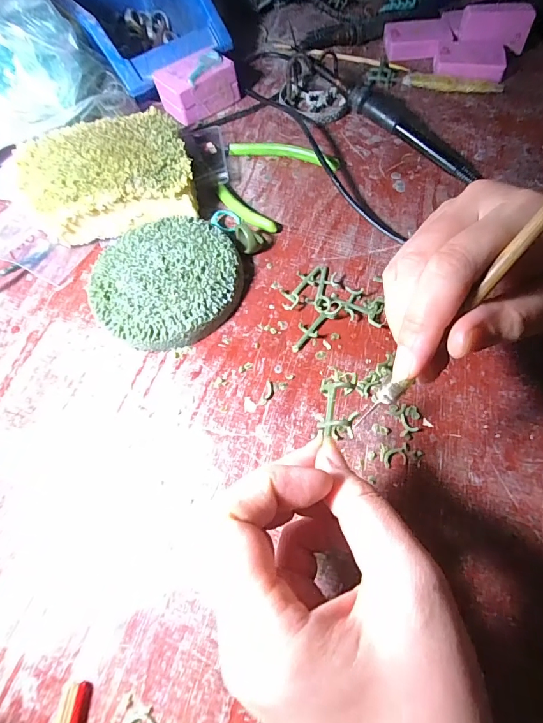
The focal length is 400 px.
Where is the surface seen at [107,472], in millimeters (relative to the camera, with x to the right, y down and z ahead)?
(-94, 62, 260)

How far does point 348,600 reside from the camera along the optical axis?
0.144 meters

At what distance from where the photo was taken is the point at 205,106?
363mm

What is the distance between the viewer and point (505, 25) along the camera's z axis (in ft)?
1.107

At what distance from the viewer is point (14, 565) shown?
0.247 meters

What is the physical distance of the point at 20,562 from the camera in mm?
247

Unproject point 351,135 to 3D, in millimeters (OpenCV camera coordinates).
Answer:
(77, -219, 346)

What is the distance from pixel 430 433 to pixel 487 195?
141 mm

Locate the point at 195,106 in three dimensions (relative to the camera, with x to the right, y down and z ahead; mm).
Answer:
(-72, -247, 358)

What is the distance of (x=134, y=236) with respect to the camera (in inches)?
11.63

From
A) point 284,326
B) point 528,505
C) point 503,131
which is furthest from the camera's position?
point 503,131

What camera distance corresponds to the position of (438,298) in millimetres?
142

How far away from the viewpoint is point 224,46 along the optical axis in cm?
37.5

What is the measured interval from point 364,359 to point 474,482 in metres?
0.095

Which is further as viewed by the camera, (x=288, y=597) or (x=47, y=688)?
(x=47, y=688)

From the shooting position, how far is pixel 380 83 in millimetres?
363

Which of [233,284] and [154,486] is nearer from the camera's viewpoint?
[154,486]

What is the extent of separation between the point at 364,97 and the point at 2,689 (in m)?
0.442

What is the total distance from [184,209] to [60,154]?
0.106m

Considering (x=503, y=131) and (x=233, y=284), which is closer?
(x=233, y=284)

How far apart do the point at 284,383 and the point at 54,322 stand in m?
0.174

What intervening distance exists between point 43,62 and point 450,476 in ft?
1.363

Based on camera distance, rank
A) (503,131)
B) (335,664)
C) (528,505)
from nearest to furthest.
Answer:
(335,664)
(528,505)
(503,131)
